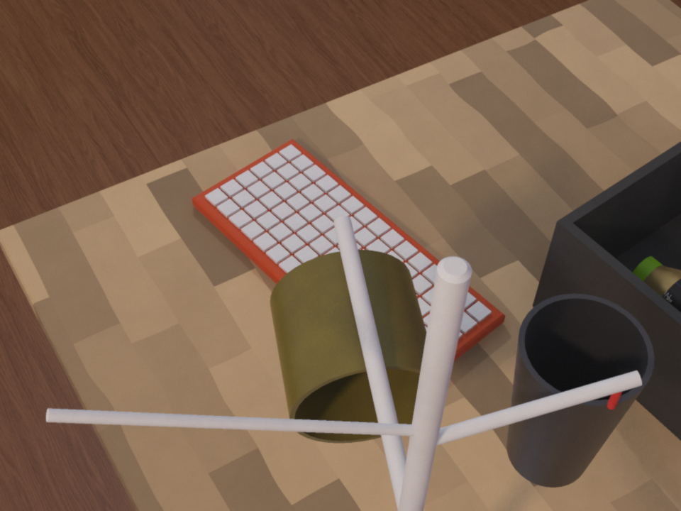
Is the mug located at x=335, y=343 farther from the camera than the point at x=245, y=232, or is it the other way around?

point at x=245, y=232

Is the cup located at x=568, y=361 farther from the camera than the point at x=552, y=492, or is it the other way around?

point at x=552, y=492

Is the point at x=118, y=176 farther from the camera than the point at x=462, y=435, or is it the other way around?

point at x=118, y=176

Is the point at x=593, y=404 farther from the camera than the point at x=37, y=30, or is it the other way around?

point at x=37, y=30

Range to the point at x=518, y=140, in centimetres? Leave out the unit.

108.7

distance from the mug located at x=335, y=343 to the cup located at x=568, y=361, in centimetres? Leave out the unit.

12.9

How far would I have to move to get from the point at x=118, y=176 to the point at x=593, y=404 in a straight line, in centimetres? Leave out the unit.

151.3

